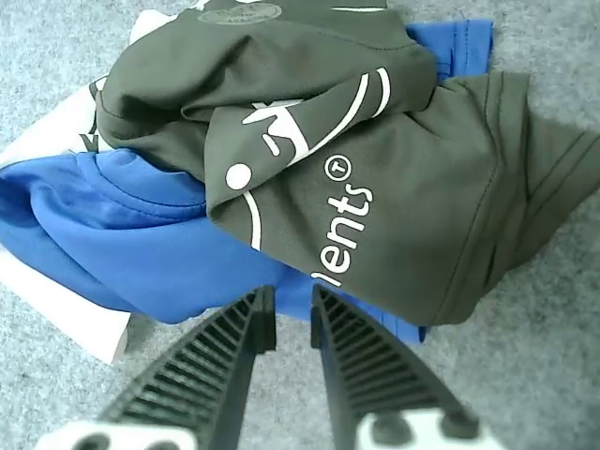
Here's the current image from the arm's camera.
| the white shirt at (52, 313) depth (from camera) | 9.0 inches |
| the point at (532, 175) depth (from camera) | 8.1 inches |
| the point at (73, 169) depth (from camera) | 7.4 inches |
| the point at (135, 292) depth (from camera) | 7.5 inches |
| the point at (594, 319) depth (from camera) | 8.0 inches |
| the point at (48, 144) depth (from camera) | 7.8 inches |
